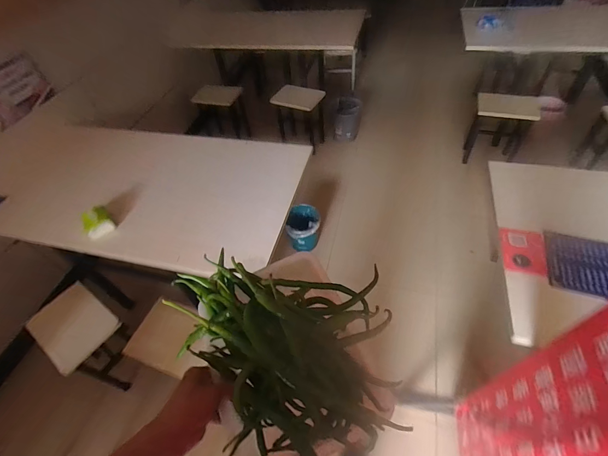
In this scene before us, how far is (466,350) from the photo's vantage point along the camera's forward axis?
141.0 centimetres

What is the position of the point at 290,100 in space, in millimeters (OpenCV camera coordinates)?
(-99, -948, 2307)

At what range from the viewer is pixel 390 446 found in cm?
138.0

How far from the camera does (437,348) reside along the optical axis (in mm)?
1490

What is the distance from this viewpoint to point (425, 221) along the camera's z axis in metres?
1.986

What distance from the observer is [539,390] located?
713 millimetres

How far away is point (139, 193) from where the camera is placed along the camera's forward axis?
121.9cm

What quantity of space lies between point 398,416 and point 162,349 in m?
1.056

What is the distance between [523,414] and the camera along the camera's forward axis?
2.482ft

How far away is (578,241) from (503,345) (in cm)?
59.5

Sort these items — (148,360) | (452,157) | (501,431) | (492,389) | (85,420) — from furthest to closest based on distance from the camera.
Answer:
1. (452,157)
2. (85,420)
3. (148,360)
4. (492,389)
5. (501,431)

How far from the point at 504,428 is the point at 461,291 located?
853mm

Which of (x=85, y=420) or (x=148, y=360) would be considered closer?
(x=148, y=360)

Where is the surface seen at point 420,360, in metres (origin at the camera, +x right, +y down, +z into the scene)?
(0.555, 0.628, 1.478)

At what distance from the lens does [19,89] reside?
143.6 cm

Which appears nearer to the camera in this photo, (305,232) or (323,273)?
(323,273)

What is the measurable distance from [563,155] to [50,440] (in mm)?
3356

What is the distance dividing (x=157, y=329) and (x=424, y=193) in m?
1.766

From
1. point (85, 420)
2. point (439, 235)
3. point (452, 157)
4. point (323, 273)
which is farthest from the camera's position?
point (452, 157)

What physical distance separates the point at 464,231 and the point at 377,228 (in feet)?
1.668

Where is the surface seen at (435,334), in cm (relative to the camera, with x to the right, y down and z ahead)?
(65.1, 53.0, 153.9)

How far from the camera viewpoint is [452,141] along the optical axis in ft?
7.904
